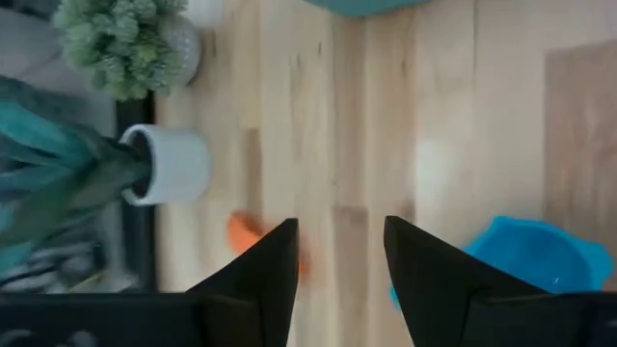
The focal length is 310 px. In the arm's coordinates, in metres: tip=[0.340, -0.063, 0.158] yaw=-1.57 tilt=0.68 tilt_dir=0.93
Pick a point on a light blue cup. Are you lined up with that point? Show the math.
Light blue cup: at (562, 263)
Spot straight below the gripper: (439, 207)
Gap right in the picture ~ 0.077 m
Gap up in the picture ~ -0.032 m
Picture right, in the arm's axes = (cos(yaw), sin(yaw)) = (cos(-1.57), sin(-1.57)) = (0.001, -1.000)
Picture up, in the arm's axes = (-sin(yaw), cos(yaw)) = (1.000, 0.001)
Move = gap right * picture right + gap up * picture up = 0.077 * (0.001, -1.000) + (-0.032) * (1.000, 0.001) = (-0.032, -0.077) m
Target = tip + move = (0.340, -0.063) + (-0.032, -0.077) = (0.308, -0.140) m
Distance to move = sqrt((-0.032)**2 + (-0.077)**2) = 0.083 m
Lined up (within 0.02 m)? 0.083 >= 0.02, so no
